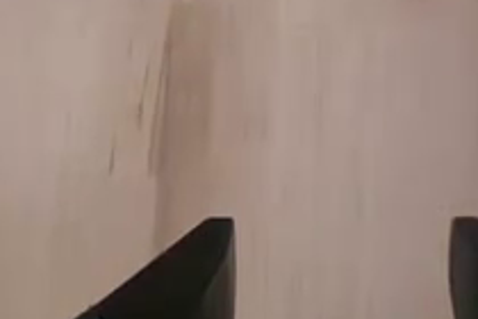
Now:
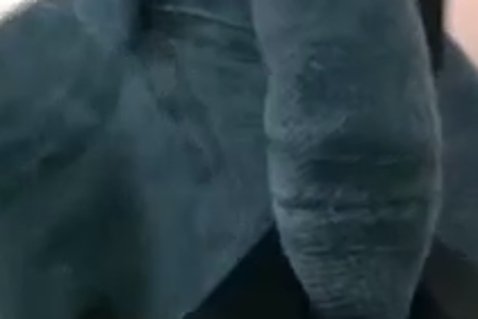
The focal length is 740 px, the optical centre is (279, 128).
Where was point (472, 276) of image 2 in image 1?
on the gripper
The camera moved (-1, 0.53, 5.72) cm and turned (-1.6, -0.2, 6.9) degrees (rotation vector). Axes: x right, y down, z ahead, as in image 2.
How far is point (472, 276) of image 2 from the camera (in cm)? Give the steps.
In image 1: it moves with the camera, so can't triangulate
Depth ~ 8.3 cm
